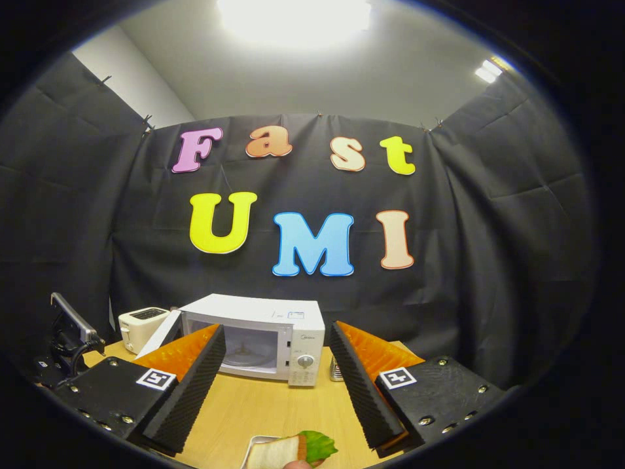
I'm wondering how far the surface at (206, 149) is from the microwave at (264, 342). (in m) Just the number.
1.056
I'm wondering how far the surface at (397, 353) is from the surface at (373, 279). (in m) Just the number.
0.834
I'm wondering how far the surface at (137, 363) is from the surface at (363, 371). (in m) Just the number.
0.120
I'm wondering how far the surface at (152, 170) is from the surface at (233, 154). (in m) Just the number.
0.487
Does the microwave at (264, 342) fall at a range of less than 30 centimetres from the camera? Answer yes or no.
No
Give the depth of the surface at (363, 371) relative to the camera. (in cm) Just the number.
8.6
